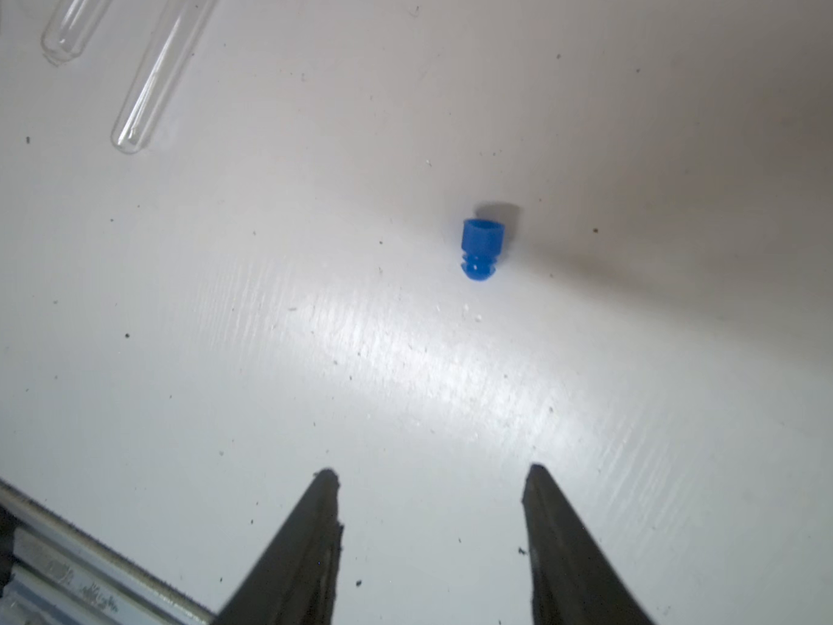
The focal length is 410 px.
[request] Quick one: is the bare tube at <175, 43> leftward of the tool tip?
[reply] Yep.
[request] Quick one: is the blue stopper at <483, 233> leftward of the tool tip?
[reply] Nope.
[request] Would the gripper still be short of the bare tube at <175, 43> after advancing 6 cm in the direction it points?
[reply] Yep.
